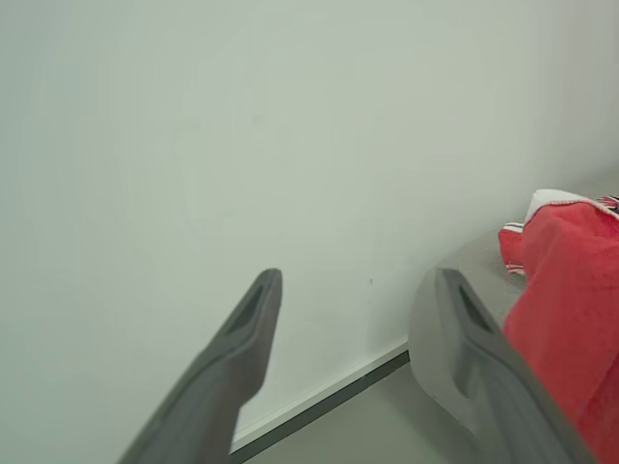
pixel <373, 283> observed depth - 76.6 cm
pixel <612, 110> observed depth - 102.5 cm
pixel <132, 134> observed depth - 51.7 cm
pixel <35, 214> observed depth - 49.0 cm
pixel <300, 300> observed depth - 69.6 cm
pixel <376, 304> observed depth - 78.4 cm
